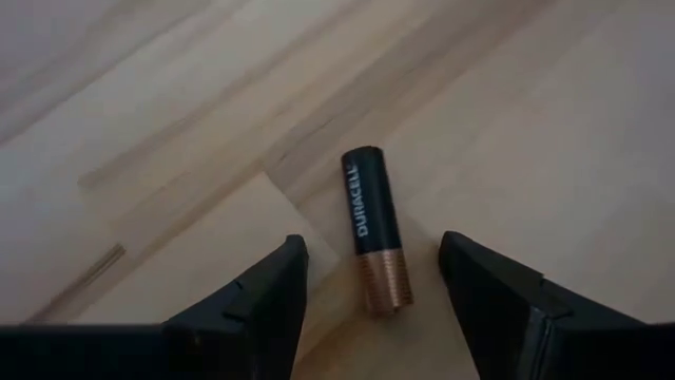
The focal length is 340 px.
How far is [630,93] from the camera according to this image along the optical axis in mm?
120

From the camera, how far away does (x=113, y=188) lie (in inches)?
4.50

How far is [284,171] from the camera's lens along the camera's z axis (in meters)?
0.115

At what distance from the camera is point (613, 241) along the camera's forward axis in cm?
10.7

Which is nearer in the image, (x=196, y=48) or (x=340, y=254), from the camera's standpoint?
(x=340, y=254)

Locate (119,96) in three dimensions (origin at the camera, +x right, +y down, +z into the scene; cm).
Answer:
(-8.0, -3.5, 12.3)

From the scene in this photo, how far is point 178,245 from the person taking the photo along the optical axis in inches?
4.29

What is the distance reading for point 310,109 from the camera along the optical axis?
12.0 centimetres

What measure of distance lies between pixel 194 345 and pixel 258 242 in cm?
6.7

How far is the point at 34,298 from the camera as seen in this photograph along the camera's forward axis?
0.346ft

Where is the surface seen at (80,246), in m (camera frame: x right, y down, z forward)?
(-0.084, 0.017, 0.109)

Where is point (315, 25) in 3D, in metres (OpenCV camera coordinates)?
(-0.009, -0.063, 0.129)

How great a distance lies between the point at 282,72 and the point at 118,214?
7.4 cm

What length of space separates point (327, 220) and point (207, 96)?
63 mm

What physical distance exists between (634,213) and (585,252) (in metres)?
0.022

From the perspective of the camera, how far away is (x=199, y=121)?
0.120 meters

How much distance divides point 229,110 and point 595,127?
12.8 cm

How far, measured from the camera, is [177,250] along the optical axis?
0.109m

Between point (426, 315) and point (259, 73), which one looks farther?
point (259, 73)

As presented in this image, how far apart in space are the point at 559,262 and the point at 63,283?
0.156m
